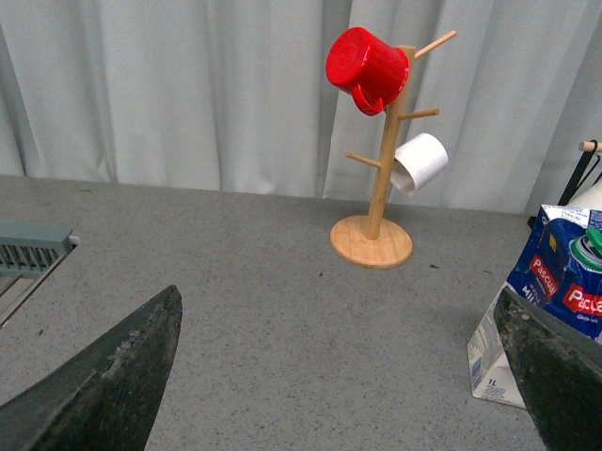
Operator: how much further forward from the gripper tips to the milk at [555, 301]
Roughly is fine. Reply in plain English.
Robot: Something like 15 centimetres.
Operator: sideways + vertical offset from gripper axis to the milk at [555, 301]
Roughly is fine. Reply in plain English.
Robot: Move the gripper 19 centimetres to the right and 13 centimetres down.
